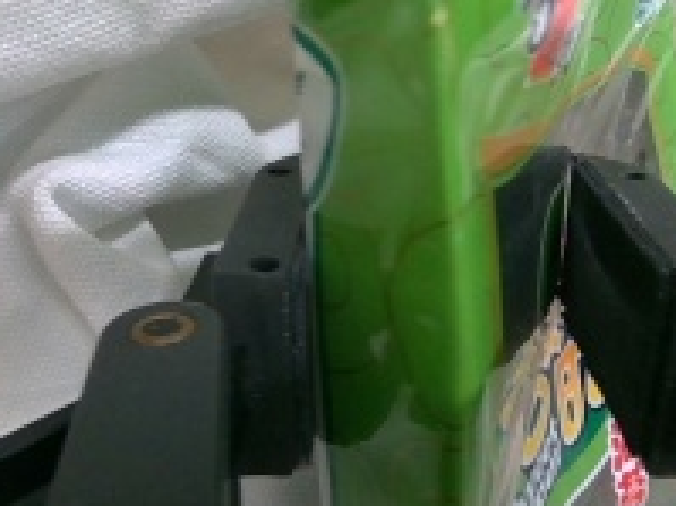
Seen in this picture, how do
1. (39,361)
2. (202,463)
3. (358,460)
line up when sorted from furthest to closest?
(39,361) > (358,460) > (202,463)

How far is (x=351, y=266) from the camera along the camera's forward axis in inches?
3.05

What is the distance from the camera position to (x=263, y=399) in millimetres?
76

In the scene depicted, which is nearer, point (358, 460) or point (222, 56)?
point (358, 460)

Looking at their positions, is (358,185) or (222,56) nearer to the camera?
(358,185)

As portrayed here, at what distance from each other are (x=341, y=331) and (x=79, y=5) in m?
0.05

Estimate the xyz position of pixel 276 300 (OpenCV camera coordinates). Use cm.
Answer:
(-0.6, 0.5, 7.4)

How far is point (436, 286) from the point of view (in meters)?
0.07

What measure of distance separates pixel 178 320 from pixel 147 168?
0.05 meters

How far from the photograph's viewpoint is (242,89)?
133 millimetres

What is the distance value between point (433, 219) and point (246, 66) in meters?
0.07

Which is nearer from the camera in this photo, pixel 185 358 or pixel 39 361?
pixel 185 358

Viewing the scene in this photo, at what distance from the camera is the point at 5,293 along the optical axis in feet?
0.36

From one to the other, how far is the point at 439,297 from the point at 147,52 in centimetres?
5.7

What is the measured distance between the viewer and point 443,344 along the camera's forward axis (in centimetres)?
7.5

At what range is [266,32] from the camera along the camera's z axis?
133 millimetres

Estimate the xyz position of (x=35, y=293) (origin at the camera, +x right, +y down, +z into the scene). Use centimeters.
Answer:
(-4.3, 0.6, 10.9)

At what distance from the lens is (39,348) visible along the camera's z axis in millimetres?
111

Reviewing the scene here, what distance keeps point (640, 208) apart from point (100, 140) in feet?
0.26

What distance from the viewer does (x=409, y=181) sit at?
0.235 feet

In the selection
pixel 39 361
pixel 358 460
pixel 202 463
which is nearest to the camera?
pixel 202 463

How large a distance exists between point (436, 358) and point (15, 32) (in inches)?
2.45

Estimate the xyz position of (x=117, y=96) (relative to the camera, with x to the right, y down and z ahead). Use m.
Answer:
(-0.035, -0.025, 0.119)
